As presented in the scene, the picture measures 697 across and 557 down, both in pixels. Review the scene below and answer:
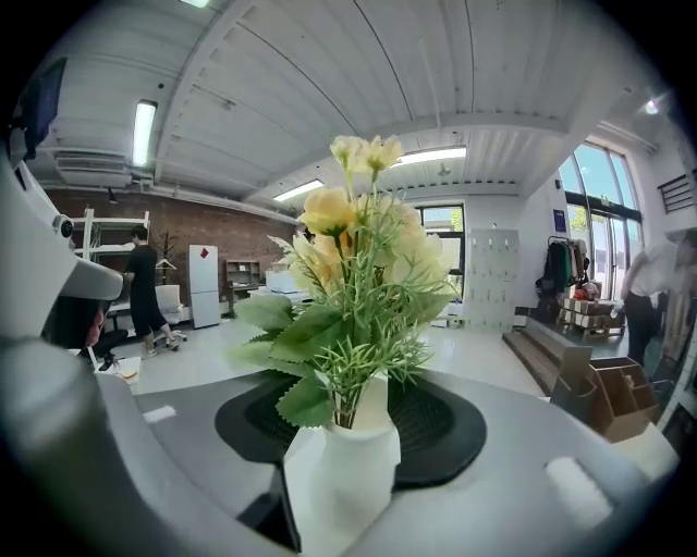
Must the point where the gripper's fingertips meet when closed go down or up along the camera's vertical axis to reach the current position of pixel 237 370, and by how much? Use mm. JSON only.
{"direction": "down", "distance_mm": 887}

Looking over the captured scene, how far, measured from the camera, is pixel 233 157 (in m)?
1.881

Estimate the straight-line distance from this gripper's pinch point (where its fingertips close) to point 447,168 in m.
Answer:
3.410

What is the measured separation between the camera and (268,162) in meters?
2.209

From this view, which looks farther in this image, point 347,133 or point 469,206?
point 469,206

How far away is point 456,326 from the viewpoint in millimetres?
2630

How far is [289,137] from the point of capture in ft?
5.618

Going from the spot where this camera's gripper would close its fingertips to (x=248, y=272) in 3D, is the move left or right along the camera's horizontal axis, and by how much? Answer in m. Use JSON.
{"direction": "left", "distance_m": 2.415}

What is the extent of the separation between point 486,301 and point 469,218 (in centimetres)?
168.5

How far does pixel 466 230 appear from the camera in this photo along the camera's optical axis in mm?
2804

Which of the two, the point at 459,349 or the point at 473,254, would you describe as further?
the point at 473,254

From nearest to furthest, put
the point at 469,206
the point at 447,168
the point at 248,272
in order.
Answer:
the point at 447,168 < the point at 469,206 < the point at 248,272

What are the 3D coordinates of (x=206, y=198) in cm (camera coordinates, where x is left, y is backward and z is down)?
(270.7, -236.5, -162.2)

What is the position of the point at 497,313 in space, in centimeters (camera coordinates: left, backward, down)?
(-252.3, -220.3, 52.0)

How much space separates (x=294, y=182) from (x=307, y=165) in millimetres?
917

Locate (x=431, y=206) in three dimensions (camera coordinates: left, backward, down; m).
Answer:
(-1.876, -3.263, -1.729)

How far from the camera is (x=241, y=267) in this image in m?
3.487

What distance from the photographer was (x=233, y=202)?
2879 millimetres

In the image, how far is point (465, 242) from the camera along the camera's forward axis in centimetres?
294.2

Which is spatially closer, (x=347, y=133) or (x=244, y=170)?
(x=347, y=133)

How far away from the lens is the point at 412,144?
1.816 meters

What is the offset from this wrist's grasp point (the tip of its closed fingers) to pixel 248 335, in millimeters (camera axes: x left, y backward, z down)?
(1582, -2241, 790)

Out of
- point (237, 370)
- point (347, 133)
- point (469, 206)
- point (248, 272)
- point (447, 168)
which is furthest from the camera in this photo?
point (248, 272)

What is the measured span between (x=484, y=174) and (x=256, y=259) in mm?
5290

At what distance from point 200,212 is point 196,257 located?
3.781 ft

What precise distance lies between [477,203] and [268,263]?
514.3cm

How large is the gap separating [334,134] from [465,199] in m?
2.768
